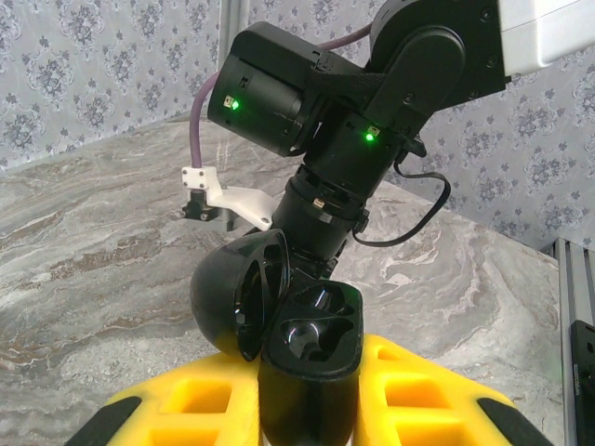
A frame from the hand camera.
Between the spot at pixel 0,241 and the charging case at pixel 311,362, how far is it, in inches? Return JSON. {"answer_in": 18}
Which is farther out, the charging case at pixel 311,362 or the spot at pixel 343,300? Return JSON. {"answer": "spot at pixel 343,300"}
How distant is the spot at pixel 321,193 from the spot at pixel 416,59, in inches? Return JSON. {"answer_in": 4}
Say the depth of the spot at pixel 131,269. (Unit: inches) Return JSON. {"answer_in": 16}
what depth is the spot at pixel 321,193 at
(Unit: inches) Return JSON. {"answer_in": 10}
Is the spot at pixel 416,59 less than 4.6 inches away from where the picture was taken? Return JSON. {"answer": false}
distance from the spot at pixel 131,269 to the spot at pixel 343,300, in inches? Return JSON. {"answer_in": 14}
